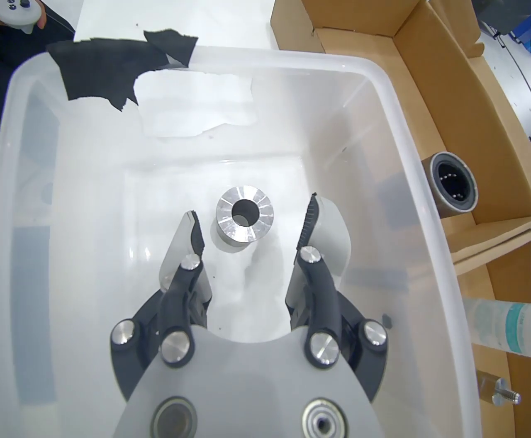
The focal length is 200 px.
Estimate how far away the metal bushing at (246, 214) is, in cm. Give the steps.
Real span: about 3.7 cm
Edges: (216, 219), (273, 211)
Span in the image = sqrt((273 - 216)^2 + (219 - 211)^2) = 58 px
Depth = focal length * real span / span in the image = 200 * 3.7 / 58 = 12.8 cm
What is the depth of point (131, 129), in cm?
13.2
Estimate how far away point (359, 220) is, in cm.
14.0
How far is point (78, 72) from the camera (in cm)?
8.9
